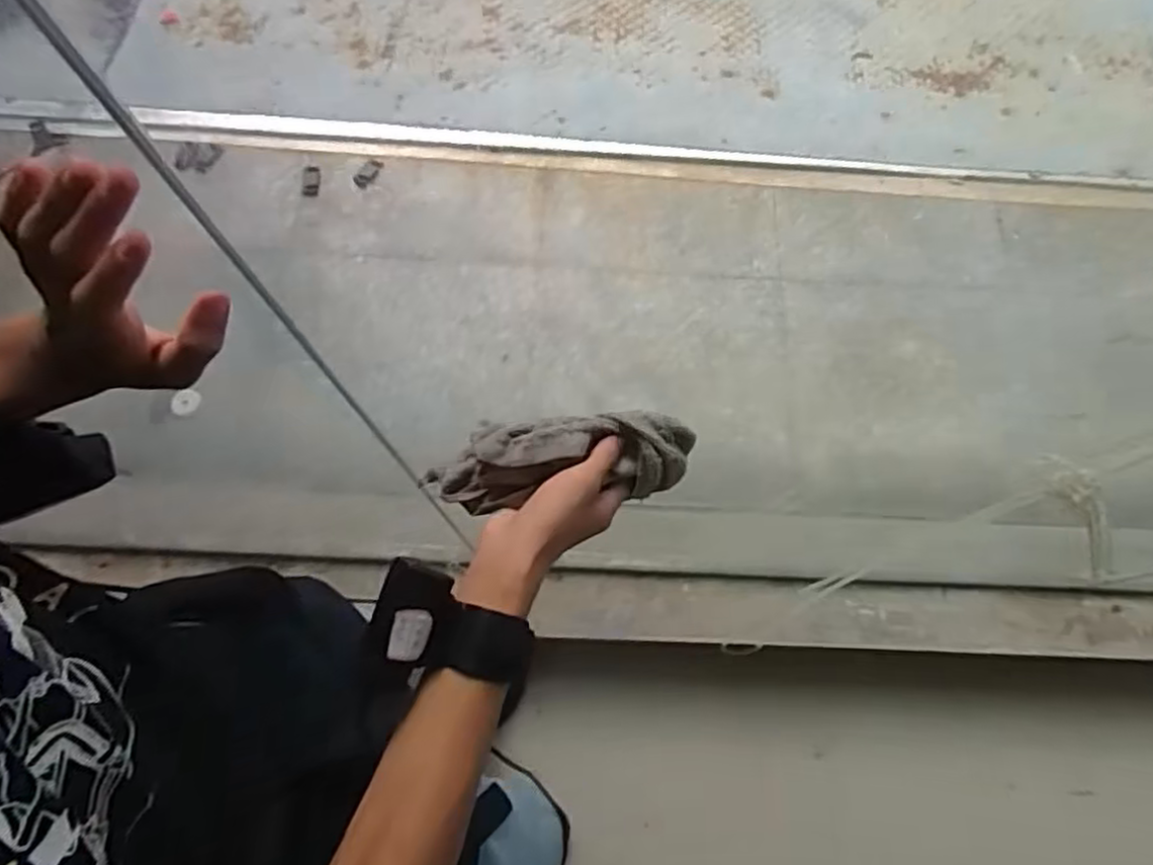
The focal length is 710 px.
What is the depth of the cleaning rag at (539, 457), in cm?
52.7
